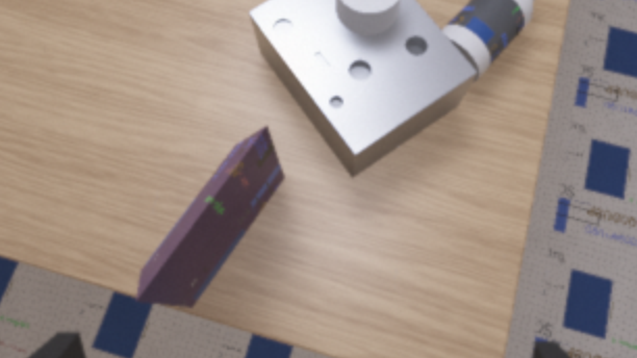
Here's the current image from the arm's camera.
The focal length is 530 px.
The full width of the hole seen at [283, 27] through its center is 16 mm.
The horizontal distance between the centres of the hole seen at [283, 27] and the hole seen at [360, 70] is 68 mm.
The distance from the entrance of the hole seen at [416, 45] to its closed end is 15 mm.
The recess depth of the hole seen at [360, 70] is 11 mm.
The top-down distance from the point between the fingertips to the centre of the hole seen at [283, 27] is 223 mm.
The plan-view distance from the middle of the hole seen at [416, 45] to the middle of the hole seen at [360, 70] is 47 mm.
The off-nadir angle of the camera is 15°.
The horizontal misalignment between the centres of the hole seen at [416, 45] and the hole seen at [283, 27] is 102 mm.
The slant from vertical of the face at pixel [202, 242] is 0°.
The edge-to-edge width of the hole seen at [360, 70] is 18 mm.
